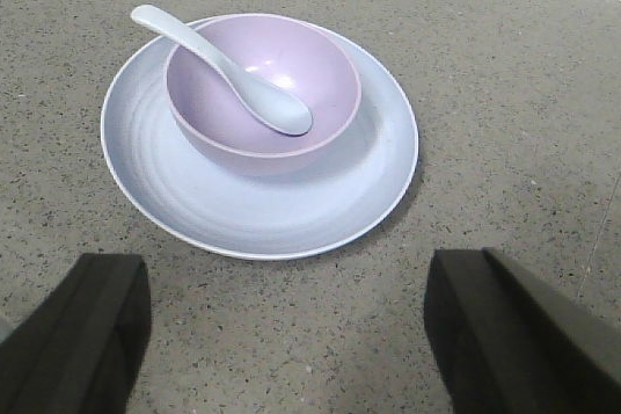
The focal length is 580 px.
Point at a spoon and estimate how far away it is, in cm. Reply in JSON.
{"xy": [278, 108], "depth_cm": 43.3}
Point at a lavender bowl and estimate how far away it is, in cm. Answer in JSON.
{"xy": [278, 48], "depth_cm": 44.2}
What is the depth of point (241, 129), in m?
0.423
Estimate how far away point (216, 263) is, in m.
0.365
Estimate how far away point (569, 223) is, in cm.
42.0
